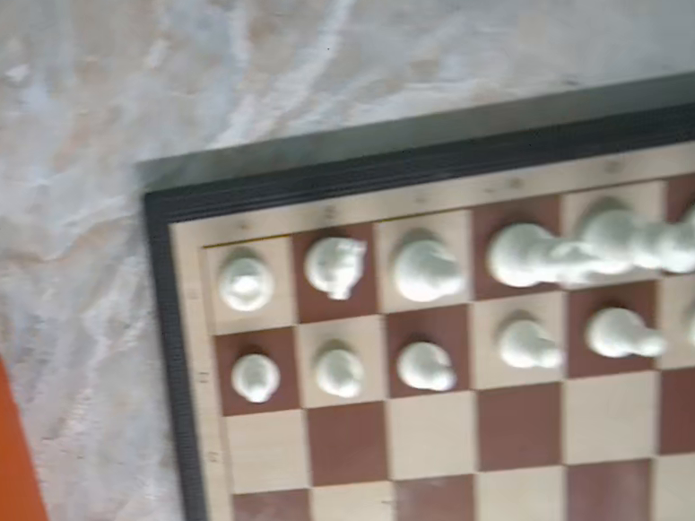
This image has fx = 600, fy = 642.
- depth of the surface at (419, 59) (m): 0.248
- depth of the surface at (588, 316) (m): 0.250
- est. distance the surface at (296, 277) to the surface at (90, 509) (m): 0.133
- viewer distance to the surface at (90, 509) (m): 0.239
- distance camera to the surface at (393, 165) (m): 0.234
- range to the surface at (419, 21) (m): 0.247
